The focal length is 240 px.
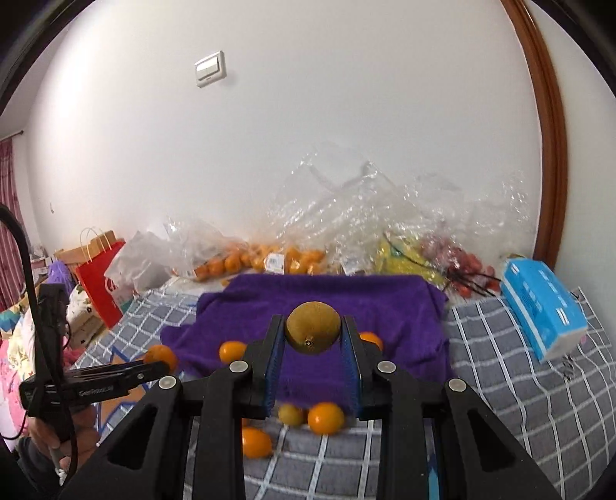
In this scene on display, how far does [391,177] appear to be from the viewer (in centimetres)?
44.5

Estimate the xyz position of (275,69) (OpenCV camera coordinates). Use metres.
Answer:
(-0.080, -0.422, 0.389)

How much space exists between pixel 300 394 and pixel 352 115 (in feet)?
1.57

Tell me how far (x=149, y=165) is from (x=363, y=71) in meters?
0.65

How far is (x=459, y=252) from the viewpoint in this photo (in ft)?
1.17

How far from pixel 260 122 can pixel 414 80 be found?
34.5cm

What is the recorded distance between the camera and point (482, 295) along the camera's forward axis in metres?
0.30

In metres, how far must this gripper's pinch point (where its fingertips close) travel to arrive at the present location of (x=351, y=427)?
0.15

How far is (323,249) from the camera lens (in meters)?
0.48

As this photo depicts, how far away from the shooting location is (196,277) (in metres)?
0.49

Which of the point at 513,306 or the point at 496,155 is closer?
the point at 513,306

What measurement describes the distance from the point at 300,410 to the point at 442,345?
16.1 centimetres

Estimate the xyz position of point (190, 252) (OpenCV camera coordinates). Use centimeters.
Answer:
(-24.3, -1.9, 43.2)

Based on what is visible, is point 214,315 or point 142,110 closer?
point 214,315

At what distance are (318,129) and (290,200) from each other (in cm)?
16.4

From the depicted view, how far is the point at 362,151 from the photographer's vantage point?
43.8 centimetres

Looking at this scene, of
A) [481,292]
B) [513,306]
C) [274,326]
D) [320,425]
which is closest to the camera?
[274,326]

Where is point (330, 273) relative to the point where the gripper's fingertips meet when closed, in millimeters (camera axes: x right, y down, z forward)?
(31, -17, 292)

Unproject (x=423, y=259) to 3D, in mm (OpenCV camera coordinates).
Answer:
(191, -4, 375)

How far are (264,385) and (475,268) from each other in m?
0.40

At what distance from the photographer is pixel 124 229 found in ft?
2.33

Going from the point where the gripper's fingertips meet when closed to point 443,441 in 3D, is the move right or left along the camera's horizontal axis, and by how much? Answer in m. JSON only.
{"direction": "right", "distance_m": 0.039}

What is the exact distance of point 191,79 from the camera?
428 mm

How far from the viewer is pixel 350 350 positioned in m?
0.09

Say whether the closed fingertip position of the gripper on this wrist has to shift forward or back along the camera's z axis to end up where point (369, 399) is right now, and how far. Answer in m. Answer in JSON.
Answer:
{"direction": "back", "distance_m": 0.063}

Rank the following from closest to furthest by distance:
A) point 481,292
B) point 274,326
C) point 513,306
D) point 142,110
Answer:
point 274,326
point 513,306
point 481,292
point 142,110

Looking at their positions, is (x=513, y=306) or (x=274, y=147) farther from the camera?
(x=274, y=147)
